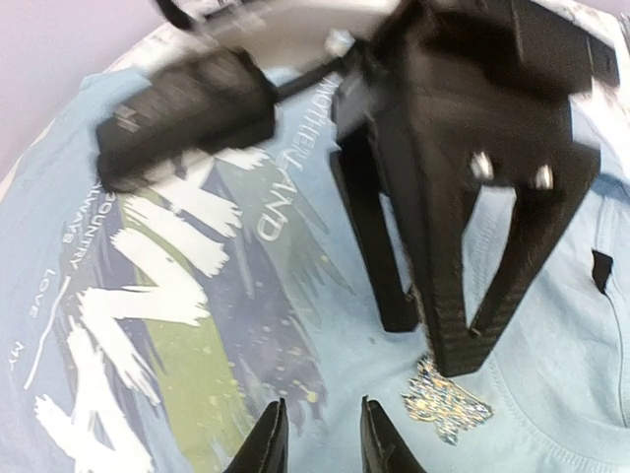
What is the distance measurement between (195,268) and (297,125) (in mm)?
122

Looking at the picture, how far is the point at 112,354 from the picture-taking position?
16.8 centimetres

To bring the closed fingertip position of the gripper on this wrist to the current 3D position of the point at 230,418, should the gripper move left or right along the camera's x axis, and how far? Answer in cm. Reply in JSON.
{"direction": "left", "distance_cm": 4.4}

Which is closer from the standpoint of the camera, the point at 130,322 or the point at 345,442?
the point at 345,442

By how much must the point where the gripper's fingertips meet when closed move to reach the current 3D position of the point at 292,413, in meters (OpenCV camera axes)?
(-0.014, 0.024, 0.044)

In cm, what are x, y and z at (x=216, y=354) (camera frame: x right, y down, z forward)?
(-5.4, 5.7, 15.8)

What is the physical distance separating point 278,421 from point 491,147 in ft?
0.275

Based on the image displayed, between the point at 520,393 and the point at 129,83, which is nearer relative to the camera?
the point at 520,393

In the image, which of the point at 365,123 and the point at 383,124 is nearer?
the point at 383,124

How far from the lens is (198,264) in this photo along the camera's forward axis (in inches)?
7.38

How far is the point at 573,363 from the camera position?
0.373ft

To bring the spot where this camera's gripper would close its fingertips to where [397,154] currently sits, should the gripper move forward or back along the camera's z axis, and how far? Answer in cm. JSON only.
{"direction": "back", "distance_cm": 2.6}

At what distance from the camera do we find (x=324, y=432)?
0.130 meters

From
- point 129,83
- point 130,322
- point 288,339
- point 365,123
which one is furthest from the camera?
point 129,83

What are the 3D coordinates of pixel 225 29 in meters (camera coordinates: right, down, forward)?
(-0.024, -0.054, 0.070)

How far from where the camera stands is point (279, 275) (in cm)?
17.4

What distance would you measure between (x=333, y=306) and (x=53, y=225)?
0.896 ft

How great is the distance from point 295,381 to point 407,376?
5.1 centimetres

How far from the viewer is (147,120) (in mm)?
67

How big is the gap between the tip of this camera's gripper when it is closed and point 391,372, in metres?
0.054

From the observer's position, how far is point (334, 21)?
2.97 inches

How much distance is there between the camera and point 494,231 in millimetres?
156

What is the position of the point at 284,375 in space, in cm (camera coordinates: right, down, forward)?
(-1.7, 6.2, 14.7)

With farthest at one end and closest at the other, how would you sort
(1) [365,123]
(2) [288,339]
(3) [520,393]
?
(2) [288,339] > (3) [520,393] > (1) [365,123]

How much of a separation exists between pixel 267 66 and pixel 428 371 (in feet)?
0.440

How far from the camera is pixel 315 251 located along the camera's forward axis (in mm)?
176
